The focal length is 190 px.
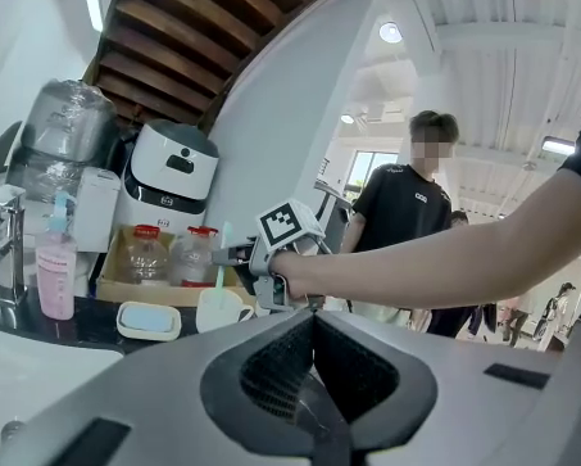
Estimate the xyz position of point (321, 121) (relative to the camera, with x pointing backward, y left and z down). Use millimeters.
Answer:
(-725, -124, -470)

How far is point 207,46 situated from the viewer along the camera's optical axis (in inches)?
43.72

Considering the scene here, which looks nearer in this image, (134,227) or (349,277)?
(349,277)

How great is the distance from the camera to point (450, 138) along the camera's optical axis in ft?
2.14

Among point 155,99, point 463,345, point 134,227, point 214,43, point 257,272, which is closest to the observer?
point 463,345

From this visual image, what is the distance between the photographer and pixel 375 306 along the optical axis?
77.8 cm

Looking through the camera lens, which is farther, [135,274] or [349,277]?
[135,274]

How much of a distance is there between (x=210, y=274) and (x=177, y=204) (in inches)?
18.46

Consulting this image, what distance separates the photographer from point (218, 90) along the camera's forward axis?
1.49 metres

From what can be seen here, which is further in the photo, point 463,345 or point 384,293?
point 384,293

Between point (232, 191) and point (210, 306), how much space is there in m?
0.95

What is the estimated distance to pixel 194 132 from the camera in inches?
40.57

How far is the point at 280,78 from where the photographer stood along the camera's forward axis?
107.6 centimetres

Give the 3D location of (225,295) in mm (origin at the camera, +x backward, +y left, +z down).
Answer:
(-362, 125, 121)

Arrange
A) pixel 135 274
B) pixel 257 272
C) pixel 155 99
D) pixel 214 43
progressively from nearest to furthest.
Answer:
pixel 257 272
pixel 135 274
pixel 214 43
pixel 155 99

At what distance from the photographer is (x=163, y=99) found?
1539 mm

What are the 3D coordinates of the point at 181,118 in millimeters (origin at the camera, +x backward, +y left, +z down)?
(-1723, 1187, -1175)

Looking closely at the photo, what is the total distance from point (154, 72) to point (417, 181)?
2290 millimetres

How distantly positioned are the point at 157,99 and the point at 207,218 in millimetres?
1432

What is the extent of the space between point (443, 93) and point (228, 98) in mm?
2112

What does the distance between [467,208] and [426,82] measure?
15.914 ft

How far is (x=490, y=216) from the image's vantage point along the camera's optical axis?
3629mm

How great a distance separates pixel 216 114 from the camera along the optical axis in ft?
6.10
